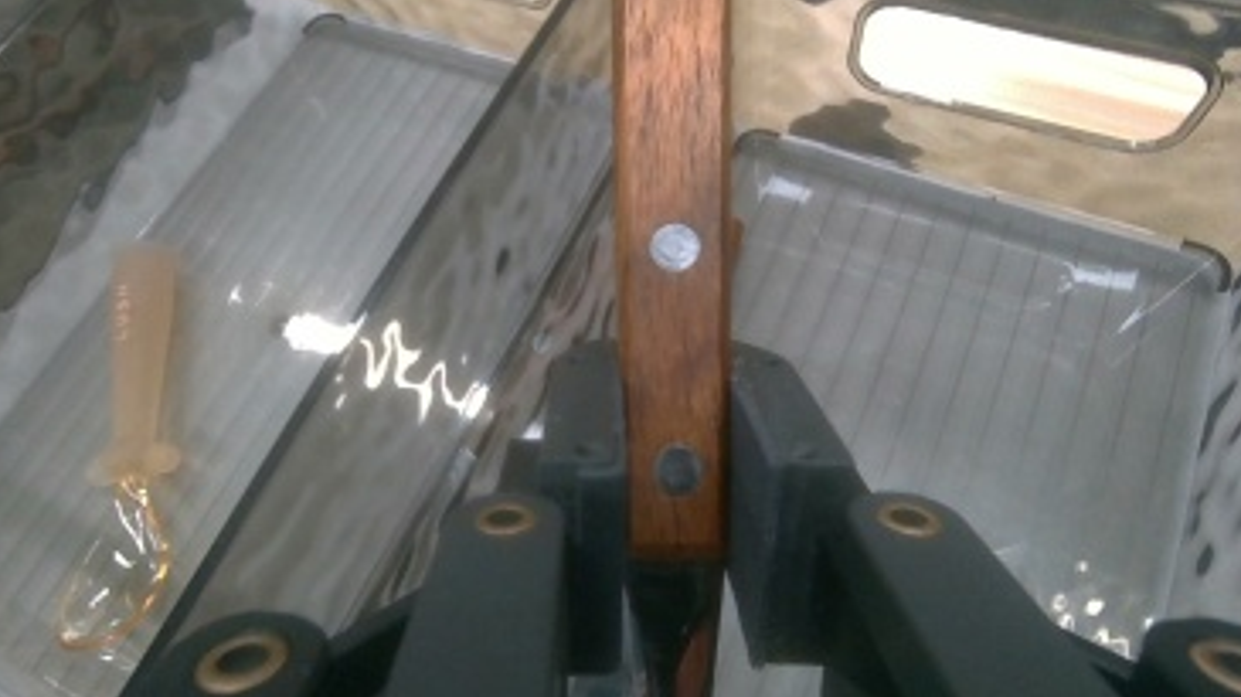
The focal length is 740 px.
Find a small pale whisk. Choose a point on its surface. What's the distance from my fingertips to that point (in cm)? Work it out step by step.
Where the fingertips would meet: at (658, 393), depth ≈ 11.2 cm
Small pale whisk: at (127, 453), depth ≈ 21.9 cm
Ahead = object depth - fingertip depth = 21.9 - 11.2 = 10.7 cm
Right of the fingertips ≈ -15.0 cm
Down from the fingertips ≈ 2.4 cm
Distance = √(ahead² + right² + down²) = √(10.7² + (-15.0)² + 2.4²) = 18.6 cm
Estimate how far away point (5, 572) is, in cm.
22.0
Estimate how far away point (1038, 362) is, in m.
0.208
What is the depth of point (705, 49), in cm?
7.8
